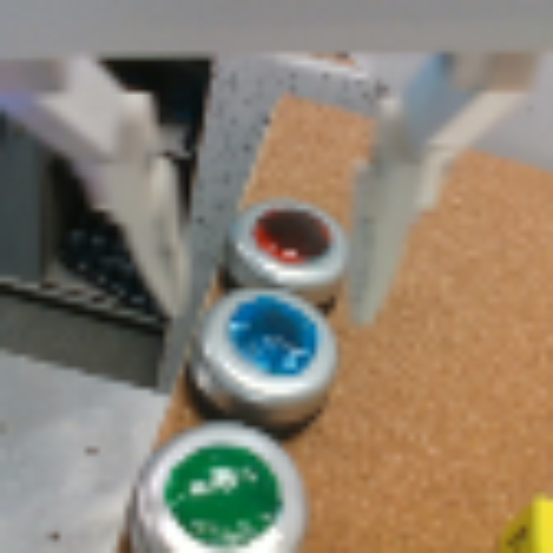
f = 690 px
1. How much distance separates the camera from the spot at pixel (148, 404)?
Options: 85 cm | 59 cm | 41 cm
85 cm
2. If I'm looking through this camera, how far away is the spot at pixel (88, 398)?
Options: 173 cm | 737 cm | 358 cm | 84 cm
84 cm
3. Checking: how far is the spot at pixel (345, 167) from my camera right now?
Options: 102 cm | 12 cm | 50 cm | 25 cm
50 cm
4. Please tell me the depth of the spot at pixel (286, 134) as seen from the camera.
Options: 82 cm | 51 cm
51 cm
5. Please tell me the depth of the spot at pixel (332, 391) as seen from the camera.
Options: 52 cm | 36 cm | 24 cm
36 cm
